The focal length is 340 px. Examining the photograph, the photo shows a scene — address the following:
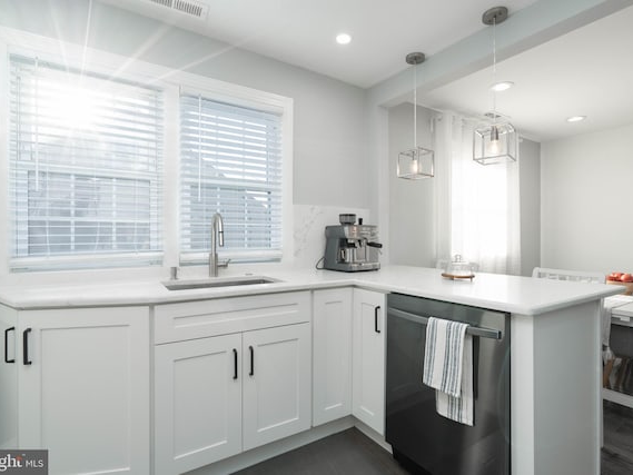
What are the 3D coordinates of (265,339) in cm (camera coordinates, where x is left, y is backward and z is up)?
(26, -177, -53)

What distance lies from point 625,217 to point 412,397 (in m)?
4.19

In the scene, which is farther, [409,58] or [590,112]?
[590,112]

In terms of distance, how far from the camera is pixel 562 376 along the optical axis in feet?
4.42

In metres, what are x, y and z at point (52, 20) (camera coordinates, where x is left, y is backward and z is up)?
(1.36, -1.80, 1.12)

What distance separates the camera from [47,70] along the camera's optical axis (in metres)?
1.80

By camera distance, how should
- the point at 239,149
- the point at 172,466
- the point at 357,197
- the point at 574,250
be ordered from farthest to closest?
1. the point at 574,250
2. the point at 357,197
3. the point at 239,149
4. the point at 172,466

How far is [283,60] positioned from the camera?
254cm

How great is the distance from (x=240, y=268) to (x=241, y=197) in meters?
0.50

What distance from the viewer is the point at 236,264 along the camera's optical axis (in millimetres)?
2347

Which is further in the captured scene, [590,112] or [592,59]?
[590,112]

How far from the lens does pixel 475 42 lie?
2.14 metres

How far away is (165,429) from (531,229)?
4.96 metres

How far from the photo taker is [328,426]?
81.5 inches

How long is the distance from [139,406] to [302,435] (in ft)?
3.06

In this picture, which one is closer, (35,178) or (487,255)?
(35,178)

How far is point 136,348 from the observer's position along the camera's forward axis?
57.8 inches

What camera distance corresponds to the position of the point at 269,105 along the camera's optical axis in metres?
2.48

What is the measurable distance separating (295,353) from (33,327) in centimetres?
114

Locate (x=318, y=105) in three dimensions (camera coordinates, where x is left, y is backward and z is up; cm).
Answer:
(-2, -274, 107)

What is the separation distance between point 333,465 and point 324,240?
1.51 metres

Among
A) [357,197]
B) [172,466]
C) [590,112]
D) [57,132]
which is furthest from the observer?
[590,112]

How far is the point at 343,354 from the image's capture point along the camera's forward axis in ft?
6.66
